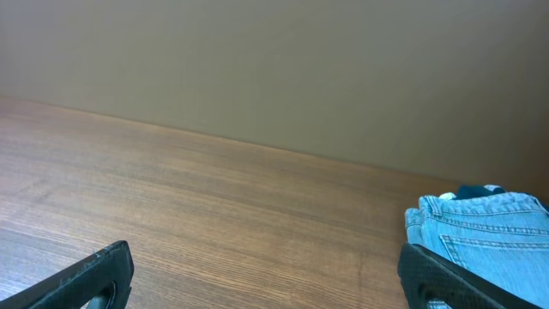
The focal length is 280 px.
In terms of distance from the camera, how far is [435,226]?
1.316 ft

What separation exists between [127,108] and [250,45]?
0.345 m

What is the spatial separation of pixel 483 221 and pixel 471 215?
18 millimetres

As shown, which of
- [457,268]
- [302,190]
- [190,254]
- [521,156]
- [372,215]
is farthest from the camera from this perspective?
[521,156]

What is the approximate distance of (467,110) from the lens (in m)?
0.522

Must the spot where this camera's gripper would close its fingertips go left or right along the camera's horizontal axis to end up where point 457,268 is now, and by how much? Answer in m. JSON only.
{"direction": "right", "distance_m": 0.049}

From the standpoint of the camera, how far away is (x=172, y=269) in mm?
313

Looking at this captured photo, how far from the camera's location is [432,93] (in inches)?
20.44

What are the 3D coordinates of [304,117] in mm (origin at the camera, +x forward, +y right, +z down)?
(589, 68, -77)

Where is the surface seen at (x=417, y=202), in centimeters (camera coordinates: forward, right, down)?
(50.4, 26.4, 9.0)

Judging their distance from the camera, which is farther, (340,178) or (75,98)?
(75,98)

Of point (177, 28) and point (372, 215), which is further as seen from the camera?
point (177, 28)

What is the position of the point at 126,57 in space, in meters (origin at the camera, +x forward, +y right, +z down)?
(0.608, -0.320, -0.210)

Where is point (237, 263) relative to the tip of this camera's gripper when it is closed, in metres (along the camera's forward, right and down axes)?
(0.236, -0.041, 0.097)

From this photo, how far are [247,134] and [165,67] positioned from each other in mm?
229

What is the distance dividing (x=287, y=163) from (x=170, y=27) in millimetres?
364

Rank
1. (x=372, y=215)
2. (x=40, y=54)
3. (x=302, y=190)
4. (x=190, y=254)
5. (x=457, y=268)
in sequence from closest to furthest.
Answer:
(x=457, y=268) → (x=190, y=254) → (x=372, y=215) → (x=302, y=190) → (x=40, y=54)

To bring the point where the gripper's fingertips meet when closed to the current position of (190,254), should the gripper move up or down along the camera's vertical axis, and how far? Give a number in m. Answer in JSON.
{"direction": "down", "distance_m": 0.087}

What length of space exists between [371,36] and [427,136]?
231 millimetres

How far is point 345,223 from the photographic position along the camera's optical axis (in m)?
0.425

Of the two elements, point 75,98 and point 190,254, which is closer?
point 190,254

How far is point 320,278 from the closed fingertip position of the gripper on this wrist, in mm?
266

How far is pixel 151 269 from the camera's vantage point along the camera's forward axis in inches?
12.12

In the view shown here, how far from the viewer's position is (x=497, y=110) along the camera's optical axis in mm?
511

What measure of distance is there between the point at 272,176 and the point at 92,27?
1.646ft

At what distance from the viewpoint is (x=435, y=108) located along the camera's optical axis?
0.531m

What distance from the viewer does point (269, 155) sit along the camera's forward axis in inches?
23.58
